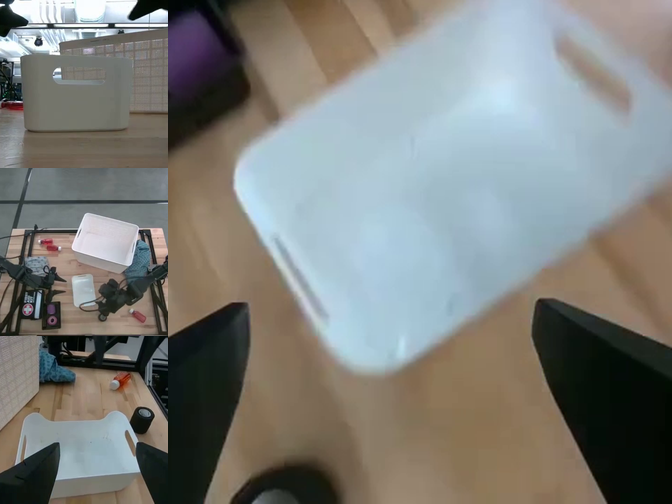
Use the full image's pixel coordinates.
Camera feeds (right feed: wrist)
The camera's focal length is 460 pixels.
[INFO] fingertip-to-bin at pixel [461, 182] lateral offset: Right 2.2 inches.
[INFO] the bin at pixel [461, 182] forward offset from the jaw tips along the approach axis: 7.8 inches.
